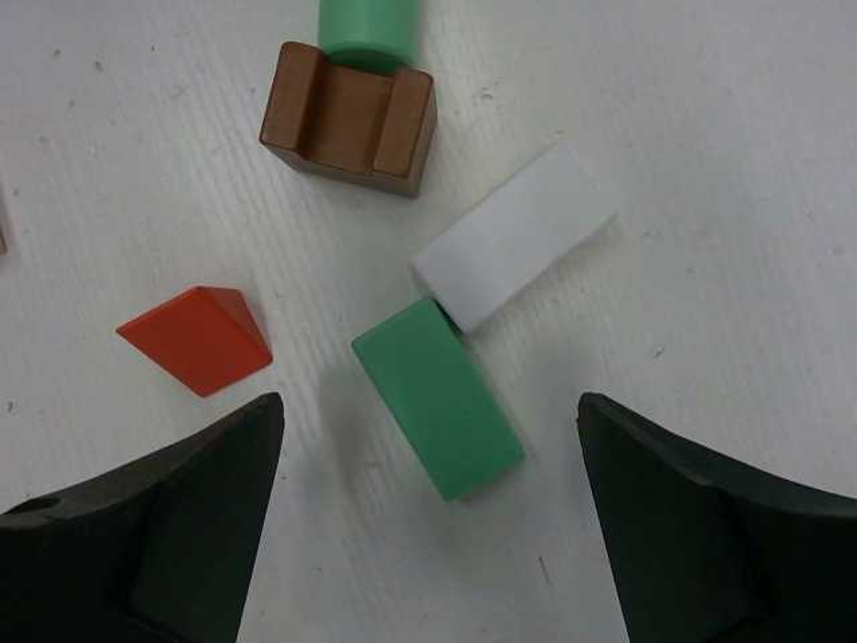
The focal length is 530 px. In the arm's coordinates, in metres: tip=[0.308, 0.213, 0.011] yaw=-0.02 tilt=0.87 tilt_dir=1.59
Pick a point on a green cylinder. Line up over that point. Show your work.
Green cylinder: pixel (364, 34)
Where the gripper would land: (436, 387)
Gap right in the picture ≈ -0.020 m
Gap up in the picture ≈ 0.103 m
Picture right, in the arm's axes = (cos(yaw), sin(yaw)) = (cos(-0.02), sin(-0.02)) = (1.000, -0.020)
Picture up, in the arm's axes = (-sin(yaw), cos(yaw)) = (0.020, 1.000)
Move = gap right · picture right + gap up · picture up = -0.020 · (1.000, -0.020) + 0.103 · (0.020, 1.000) = (-0.018, 0.103) m
Target = tip + move = (0.308, 0.213) + (-0.018, 0.103) = (0.290, 0.316) m
Length of the move = √((-0.018)² + 0.103²) = 0.105 m
Lined up to begin with (within 0.02 m)? 0.105 ≥ 0.02, so no
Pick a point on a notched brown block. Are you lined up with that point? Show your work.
Notched brown block: pixel (343, 123)
Where the gripper would land: (436, 387)
Gap right in the picture ≈ -0.028 m
Gap up in the picture ≈ 0.078 m
Picture right, in the arm's axes = (cos(yaw), sin(yaw)) = (cos(-0.02), sin(-0.02)) = (1.000, -0.020)
Picture up, in the arm's axes = (-sin(yaw), cos(yaw)) = (0.020, 1.000)
Move = gap right · picture right + gap up · picture up = -0.028 · (1.000, -0.020) + 0.078 · (0.020, 1.000) = (-0.026, 0.079) m
Target = tip + move = (0.308, 0.213) + (-0.026, 0.079) = (0.282, 0.292) m
Length of the move = √((-0.026)² + 0.079²) = 0.083 m
Lined up (within 0.02 m)? 0.083 ≥ 0.02, so no
